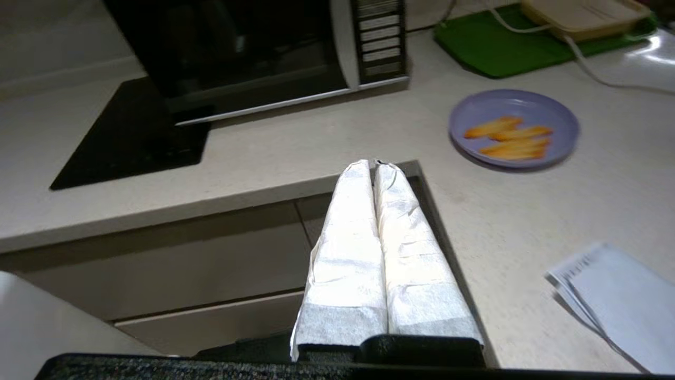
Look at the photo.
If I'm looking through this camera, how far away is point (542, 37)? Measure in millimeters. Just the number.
767
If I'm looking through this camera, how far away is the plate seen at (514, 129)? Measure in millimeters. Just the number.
581
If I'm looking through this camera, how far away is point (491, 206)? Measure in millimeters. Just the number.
490
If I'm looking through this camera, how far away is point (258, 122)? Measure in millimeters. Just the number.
733
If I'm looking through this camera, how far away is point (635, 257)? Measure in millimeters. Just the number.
407
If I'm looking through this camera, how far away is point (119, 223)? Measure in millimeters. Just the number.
615
